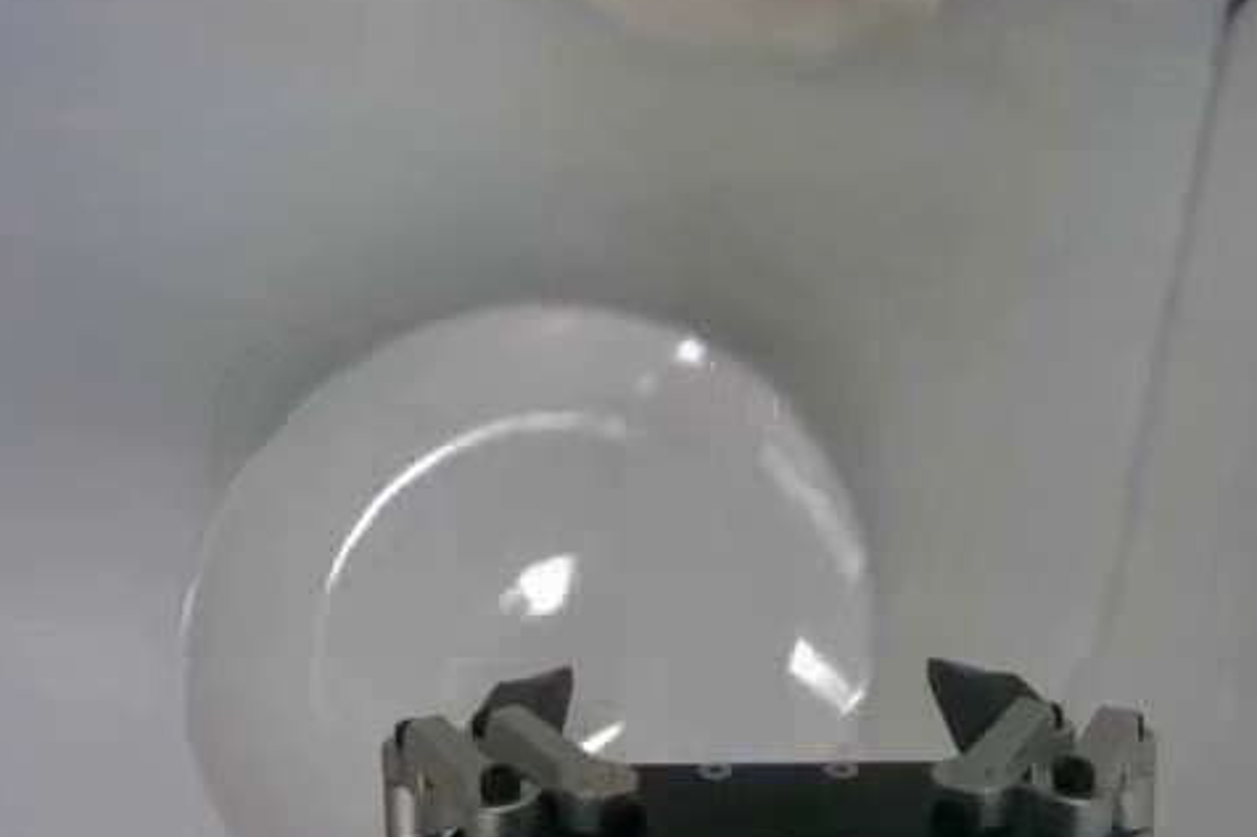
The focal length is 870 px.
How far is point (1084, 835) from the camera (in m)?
0.15
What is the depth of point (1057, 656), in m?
0.51
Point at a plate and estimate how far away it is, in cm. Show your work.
Pixel: (547, 495)
Edge pixels: (190, 742), (819, 453)
Span in the image = √((819 − 190)² + (742 − 453)²) = 692 px
True span ≈ 30.7 cm
Depth = focal length × true span / span in the image = 870 × 30.7 / 692 = 38.6 cm
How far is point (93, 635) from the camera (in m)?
0.36
